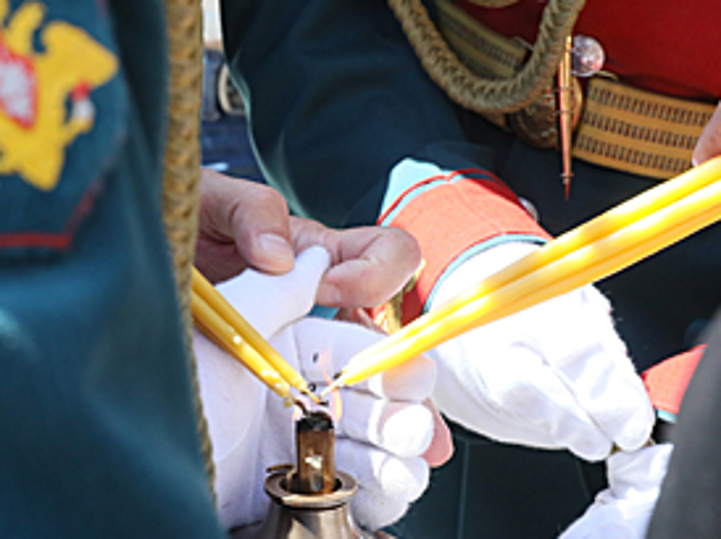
The white glove near 269,421 is roughly 0.095 m across.
Looking through the camera, the white glove near 269,421 is about 0.686 m away.
The physical width of the leather belt near 598,106 comes out to 0.042 m.
